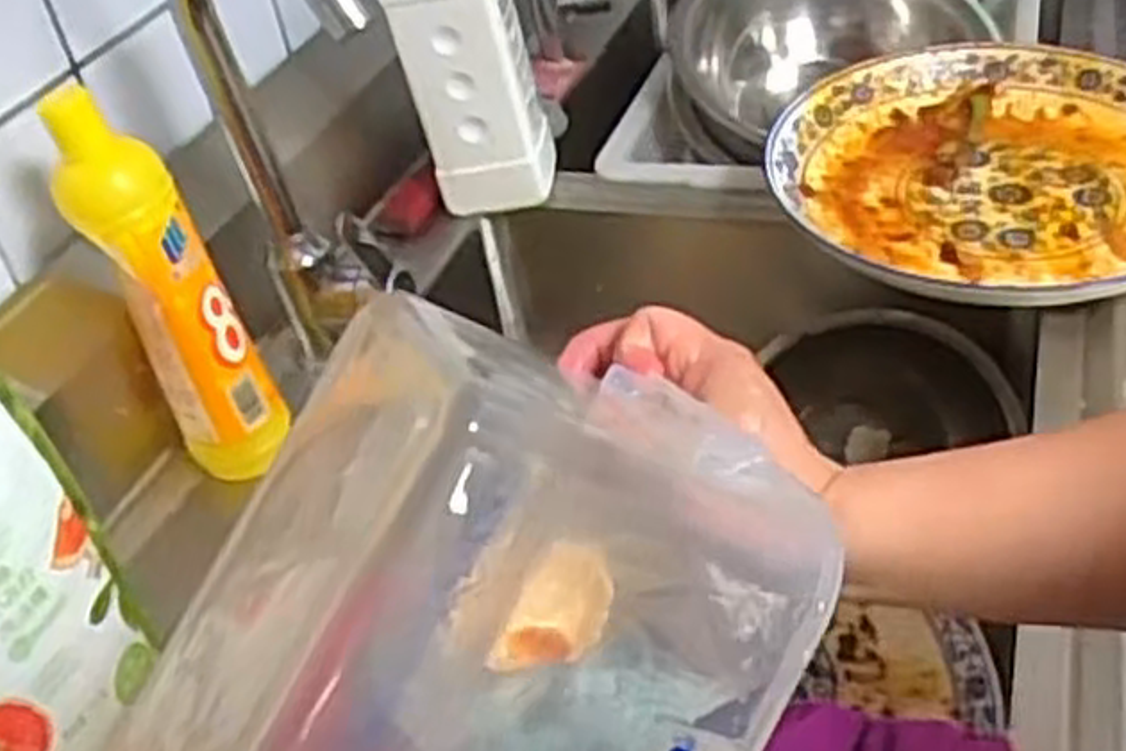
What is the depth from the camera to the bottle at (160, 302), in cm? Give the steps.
Edges: (56, 87), (264, 469)
Real size across the line of sight ≈ 23.3 cm
Size in pixels = √((264 - 56)² + (469 - 87)²) = 435 px
Focal length ≈ 1250 px
Distance from the camera = focal length · real size / size in pixels = 1250 · 23.3 / 435 = 67.0 cm
